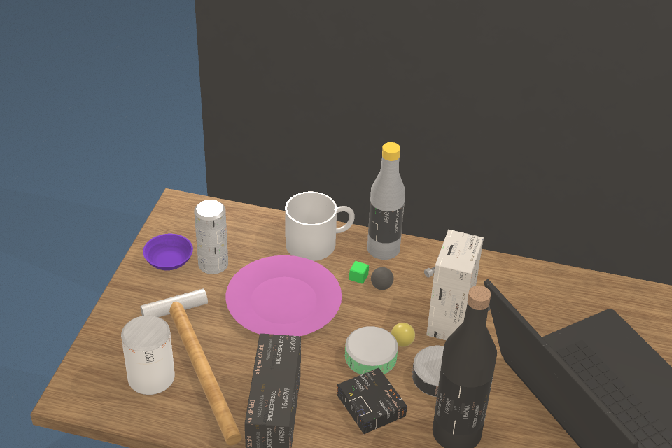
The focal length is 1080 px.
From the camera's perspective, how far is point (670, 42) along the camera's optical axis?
1878mm

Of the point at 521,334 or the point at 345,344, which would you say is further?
the point at 345,344

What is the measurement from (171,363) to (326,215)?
438 millimetres

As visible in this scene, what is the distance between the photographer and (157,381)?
1.68 metres

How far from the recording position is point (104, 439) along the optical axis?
1.66 metres

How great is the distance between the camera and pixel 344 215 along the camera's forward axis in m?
2.33

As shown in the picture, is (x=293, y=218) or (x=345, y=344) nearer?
(x=345, y=344)

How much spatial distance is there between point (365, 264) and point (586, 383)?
0.43m

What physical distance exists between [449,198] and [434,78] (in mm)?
290

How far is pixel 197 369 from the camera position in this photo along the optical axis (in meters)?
1.71

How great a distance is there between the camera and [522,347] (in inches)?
63.99

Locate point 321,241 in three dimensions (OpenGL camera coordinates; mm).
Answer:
(-25, -30, -1912)

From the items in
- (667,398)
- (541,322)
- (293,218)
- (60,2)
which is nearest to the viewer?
(667,398)

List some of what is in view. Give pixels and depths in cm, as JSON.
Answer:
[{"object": "ball", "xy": [403, 334], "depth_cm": 176.3}, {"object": "box", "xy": [274, 392], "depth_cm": 159.1}]

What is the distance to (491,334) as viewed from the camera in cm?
181.7

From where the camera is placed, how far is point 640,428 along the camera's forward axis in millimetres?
1661

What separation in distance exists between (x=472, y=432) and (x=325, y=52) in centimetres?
82.1

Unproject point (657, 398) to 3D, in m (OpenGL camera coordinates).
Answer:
(0.508, -0.276, -1.707)
